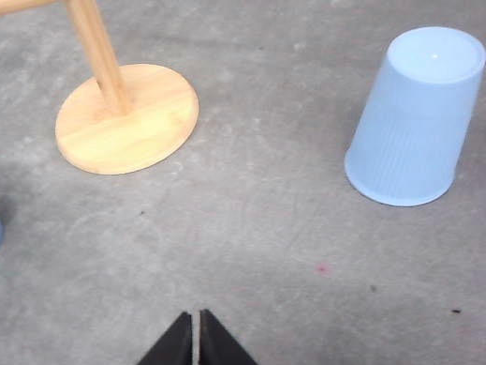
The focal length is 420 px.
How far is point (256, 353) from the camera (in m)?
0.29
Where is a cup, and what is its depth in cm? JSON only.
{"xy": [402, 159], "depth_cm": 30.2}
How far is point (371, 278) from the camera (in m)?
0.31
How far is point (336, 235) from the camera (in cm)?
33.1
